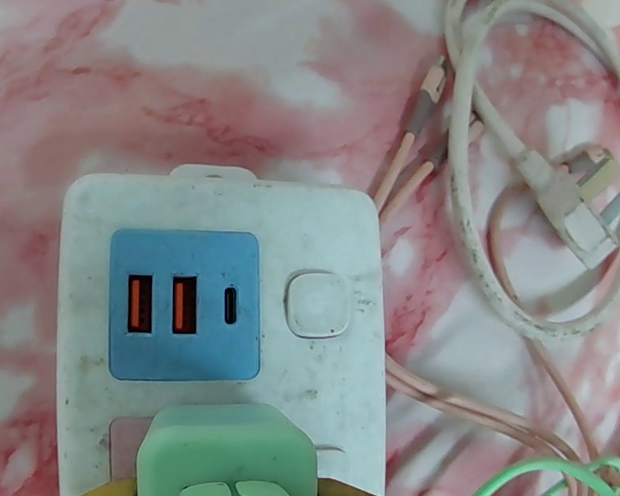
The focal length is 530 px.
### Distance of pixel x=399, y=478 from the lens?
The range from the camera to pixel x=399, y=478 is 15.5 cm.

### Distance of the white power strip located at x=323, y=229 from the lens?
The range from the camera to the white power strip located at x=323, y=229 is 13.0 cm.

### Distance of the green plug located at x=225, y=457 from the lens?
The range from the camera to the green plug located at x=225, y=457 is 7.1 cm.

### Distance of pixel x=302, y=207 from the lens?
The range from the camera to pixel x=302, y=207 is 12.9 cm.

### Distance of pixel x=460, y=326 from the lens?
The range from the camera to pixel x=460, y=326 is 17.3 cm.

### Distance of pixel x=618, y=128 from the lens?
The range from the camera to pixel x=618, y=128 is 23.1 cm.

